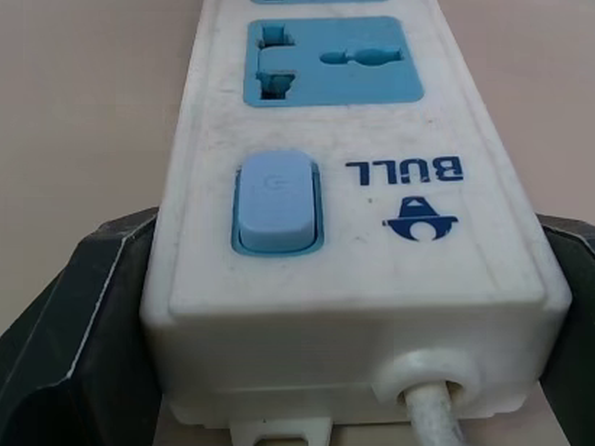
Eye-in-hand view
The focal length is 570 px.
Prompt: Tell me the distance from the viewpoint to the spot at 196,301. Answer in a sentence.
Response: The picture puts the spot at 196,301 at a depth of 0.071 m.

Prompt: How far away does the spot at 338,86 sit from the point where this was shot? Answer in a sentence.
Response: From the viewpoint of this photo, the spot at 338,86 is 0.103 m away.

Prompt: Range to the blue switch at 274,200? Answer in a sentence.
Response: The distance from the camera to the blue switch at 274,200 comes out to 0.077 m.

